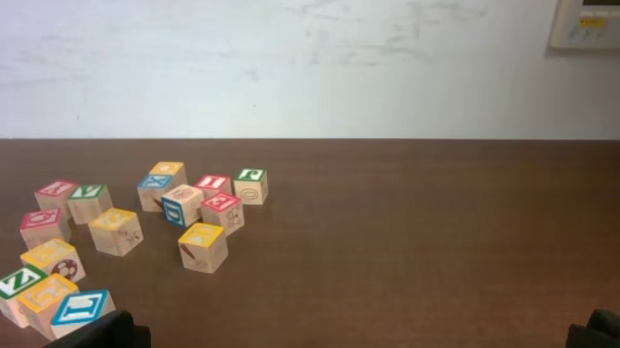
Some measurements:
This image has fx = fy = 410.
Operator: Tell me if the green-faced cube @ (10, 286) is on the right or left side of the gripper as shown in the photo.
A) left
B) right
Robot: A
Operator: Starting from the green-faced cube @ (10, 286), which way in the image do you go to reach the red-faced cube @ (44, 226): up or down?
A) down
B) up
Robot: B
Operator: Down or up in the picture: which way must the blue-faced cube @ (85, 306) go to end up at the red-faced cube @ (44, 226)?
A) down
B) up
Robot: B
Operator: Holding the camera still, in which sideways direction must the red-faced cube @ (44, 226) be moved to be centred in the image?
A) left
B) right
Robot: B
